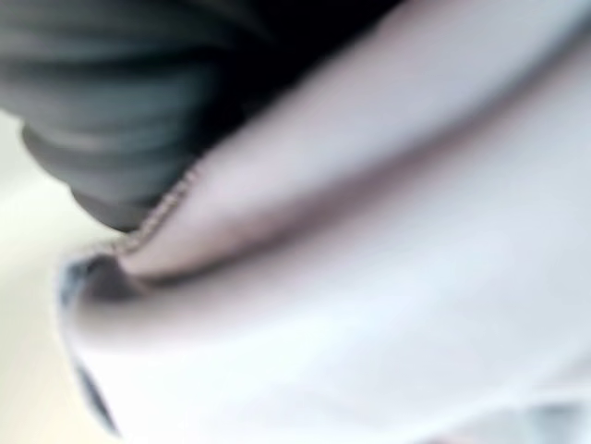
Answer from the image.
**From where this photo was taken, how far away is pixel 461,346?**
roughly 6.6 cm

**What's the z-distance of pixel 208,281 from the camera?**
roughly 6.7 cm

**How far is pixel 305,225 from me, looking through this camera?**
roughly 6.3 cm

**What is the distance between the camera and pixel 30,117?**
roughly 6.5 cm

